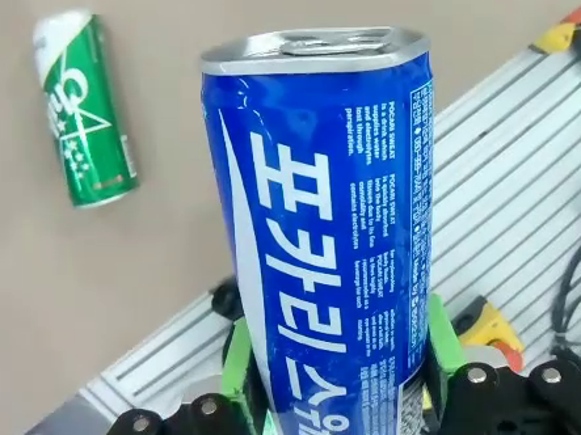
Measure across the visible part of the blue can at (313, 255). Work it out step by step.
True size ≈ 4.4 cm
Opposite edges: (235, 259), (429, 250)
Apparent size = sqrt((429 - 235)^2 + (259 - 250)^2) = 194 px
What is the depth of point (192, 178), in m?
0.355
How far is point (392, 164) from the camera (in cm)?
8.9
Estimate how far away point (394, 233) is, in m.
0.095
